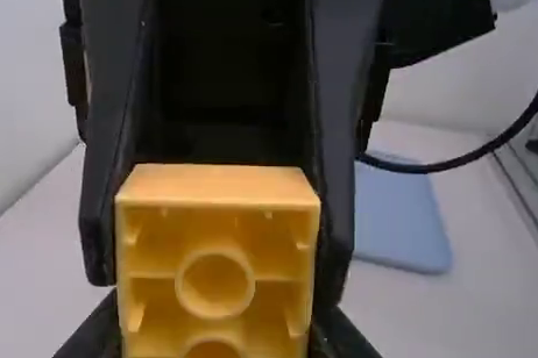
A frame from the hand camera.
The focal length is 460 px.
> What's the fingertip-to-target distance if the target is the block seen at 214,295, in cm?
2.1
